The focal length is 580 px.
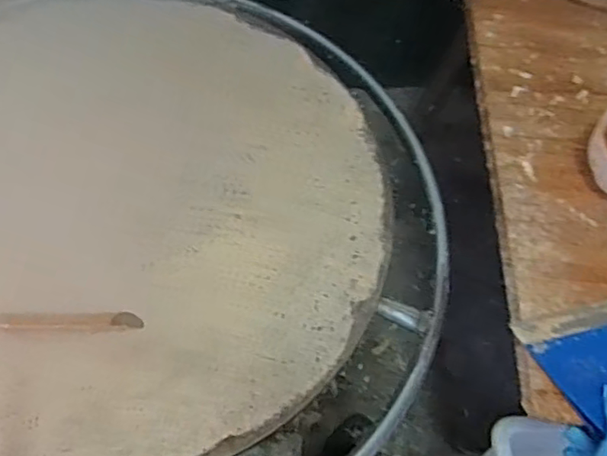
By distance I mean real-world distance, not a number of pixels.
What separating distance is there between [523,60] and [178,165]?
45.4 centimetres

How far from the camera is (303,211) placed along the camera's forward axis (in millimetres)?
613

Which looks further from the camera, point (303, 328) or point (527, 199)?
point (527, 199)

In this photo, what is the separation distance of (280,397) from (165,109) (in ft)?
1.098

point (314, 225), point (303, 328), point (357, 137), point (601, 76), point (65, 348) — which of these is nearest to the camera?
point (65, 348)

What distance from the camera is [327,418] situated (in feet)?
3.578

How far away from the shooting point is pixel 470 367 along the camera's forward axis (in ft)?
3.842

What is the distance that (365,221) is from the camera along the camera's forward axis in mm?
617

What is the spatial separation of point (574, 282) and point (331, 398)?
579mm

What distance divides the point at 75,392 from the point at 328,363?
22.8 cm

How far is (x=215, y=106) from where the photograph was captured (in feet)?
2.123

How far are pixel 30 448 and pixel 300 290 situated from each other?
0.928ft

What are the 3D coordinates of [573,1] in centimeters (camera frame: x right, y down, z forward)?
(34.0, -29.2, 83.1)

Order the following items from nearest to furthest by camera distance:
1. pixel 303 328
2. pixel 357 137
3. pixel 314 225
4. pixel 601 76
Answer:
pixel 303 328 → pixel 314 225 → pixel 357 137 → pixel 601 76

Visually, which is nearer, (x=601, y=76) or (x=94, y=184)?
(x=94, y=184)

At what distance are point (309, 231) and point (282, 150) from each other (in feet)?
0.332

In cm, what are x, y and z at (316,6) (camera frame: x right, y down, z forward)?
(1.8, -43.2, 116.6)

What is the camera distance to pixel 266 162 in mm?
632

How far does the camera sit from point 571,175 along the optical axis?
71.1 cm

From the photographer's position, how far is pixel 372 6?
1.159 metres

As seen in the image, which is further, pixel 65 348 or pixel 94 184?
pixel 94 184

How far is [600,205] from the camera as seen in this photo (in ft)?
2.293

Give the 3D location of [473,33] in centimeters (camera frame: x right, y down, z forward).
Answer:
(21.0, -24.8, 79.6)
